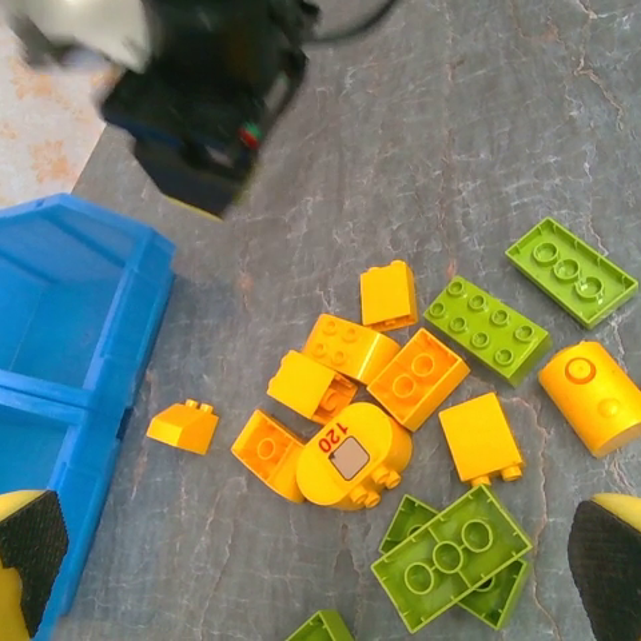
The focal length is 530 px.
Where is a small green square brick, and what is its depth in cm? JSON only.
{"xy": [492, 601], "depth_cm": 23.5}
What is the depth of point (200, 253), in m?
0.468
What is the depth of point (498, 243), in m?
0.323
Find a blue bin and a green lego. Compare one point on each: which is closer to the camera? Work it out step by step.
Blue bin: at (22, 334), depth ~ 55.8 cm
Green lego: at (473, 540), depth ~ 22.8 cm
Depths: 22.8 < 55.8
Answer: green lego
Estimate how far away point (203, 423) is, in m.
0.369
